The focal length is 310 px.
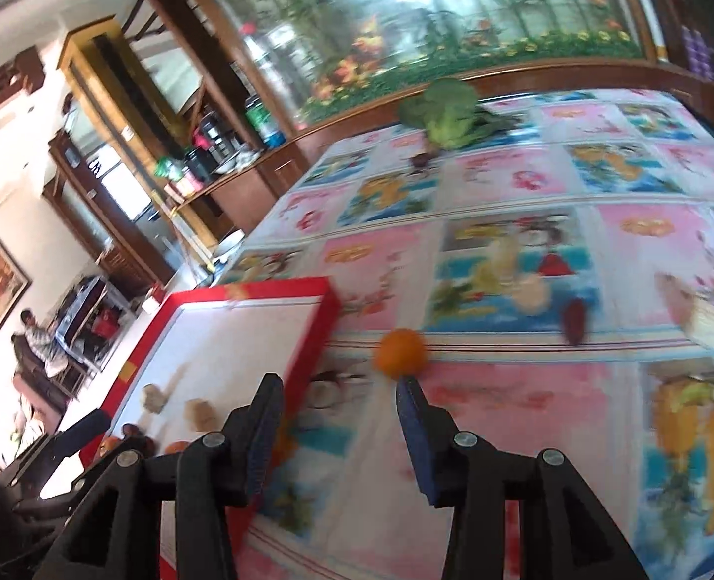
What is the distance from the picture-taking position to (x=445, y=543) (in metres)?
0.097

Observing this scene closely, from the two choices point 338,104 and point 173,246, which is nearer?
point 338,104

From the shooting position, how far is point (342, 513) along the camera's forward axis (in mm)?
127

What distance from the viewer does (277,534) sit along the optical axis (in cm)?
12.7

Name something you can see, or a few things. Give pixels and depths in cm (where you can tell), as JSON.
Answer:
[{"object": "dark red date", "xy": [574, 321], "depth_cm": 14.4}, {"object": "green leafy vegetable", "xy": [445, 110], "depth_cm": 34.0}, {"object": "tablecloth", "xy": [517, 403], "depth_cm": 13.2}, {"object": "pale cut chunk", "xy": [698, 314]}]

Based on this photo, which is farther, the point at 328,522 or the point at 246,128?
the point at 246,128

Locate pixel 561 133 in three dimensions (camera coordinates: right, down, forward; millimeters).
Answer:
(270, -206, 294)

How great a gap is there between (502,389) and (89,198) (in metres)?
3.780

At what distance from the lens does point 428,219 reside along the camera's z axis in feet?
0.921

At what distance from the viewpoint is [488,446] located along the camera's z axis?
2.80 inches

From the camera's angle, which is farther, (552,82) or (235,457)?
(552,82)

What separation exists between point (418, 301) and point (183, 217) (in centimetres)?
207.4

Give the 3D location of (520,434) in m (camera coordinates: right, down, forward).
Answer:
(0.080, 0.068, 0.120)

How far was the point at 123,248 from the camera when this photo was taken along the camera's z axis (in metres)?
2.733

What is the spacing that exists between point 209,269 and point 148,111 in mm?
1269

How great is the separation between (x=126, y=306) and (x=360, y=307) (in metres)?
3.731

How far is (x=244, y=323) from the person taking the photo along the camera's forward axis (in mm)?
278

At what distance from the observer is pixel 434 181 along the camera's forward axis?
33.1 cm
